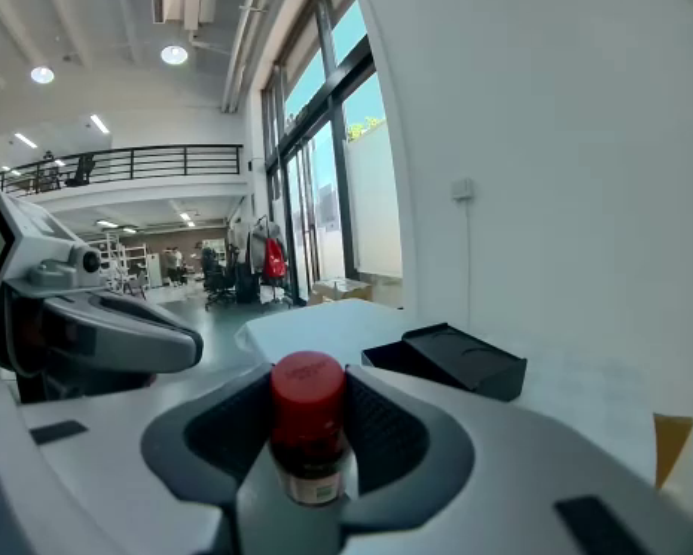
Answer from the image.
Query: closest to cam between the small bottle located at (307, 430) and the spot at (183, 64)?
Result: The small bottle located at (307, 430)
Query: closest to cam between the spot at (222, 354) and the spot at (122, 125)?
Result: The spot at (222, 354)
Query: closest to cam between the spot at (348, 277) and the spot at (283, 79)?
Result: The spot at (348, 277)
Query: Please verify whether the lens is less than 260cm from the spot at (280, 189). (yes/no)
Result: No
